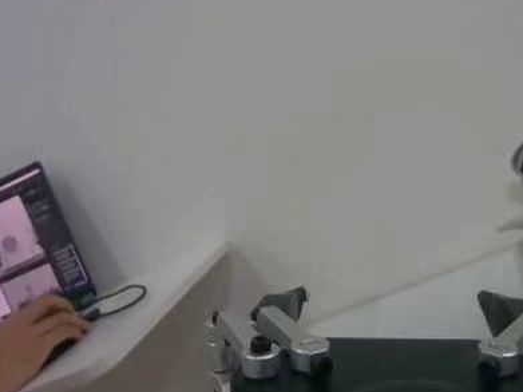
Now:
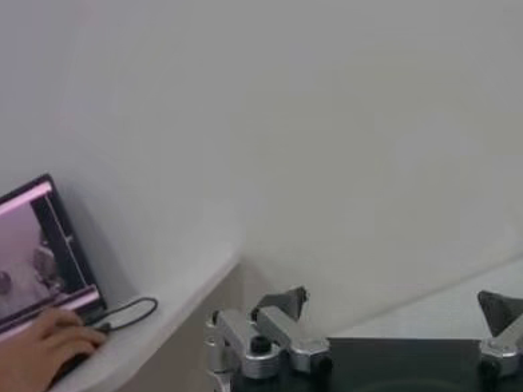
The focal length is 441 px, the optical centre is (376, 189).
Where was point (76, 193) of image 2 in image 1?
[67, 181]
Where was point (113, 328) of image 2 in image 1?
[102, 314]
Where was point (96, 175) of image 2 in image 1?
[86, 164]
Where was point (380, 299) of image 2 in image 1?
[363, 289]
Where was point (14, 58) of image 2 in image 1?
[3, 45]
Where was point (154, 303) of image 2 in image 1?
[143, 290]
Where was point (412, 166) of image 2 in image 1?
[397, 162]
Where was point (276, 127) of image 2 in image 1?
[264, 121]
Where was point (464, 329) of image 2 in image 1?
[442, 320]
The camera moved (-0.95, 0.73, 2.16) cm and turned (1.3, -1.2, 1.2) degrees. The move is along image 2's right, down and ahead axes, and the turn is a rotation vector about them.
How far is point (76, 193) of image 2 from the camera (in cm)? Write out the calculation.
In image 1: (67, 181)
Lens distortion: small
Without the rotation = (67, 181) rotated by (-1.3, 1.2, -1.2) degrees = (81, 197)
Shift in x = 81 - 76 = 5 px, too small to triangulate
Estimated depth: about 77.1 cm
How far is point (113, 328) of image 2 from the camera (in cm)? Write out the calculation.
In image 1: (102, 314)
Lens distortion: small
Without the rotation = (102, 314) rotated by (-1.3, 1.2, -1.2) degrees = (116, 329)
Shift in x = 116 - 113 = 3 px, too small to triangulate
Estimated depth: about 59.5 cm
